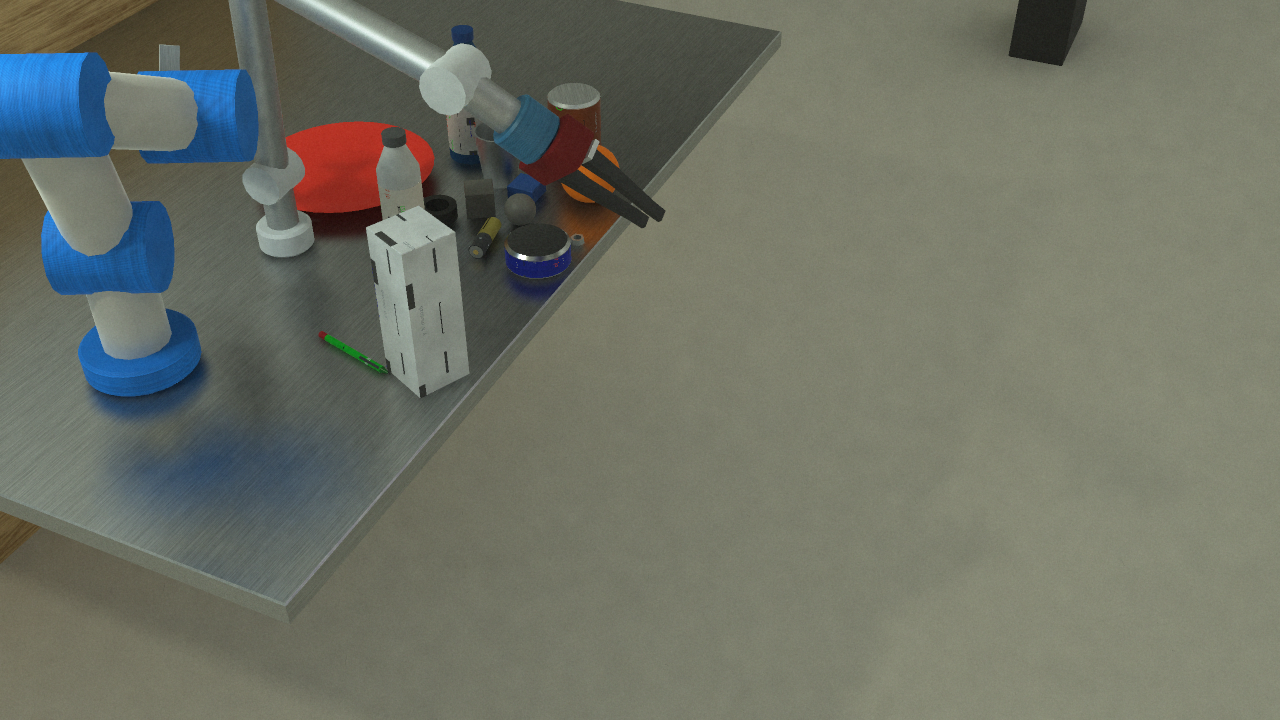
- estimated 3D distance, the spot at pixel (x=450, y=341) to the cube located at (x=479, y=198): 0.35 m
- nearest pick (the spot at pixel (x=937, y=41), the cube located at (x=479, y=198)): the cube located at (x=479, y=198)
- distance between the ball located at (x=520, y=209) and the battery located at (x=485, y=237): 0.07 m
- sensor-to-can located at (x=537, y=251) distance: 1.68 m
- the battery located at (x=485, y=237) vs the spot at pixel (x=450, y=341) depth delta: 0.24 m
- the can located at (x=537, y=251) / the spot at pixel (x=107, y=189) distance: 0.53 m
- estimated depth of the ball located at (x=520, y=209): 1.76 m
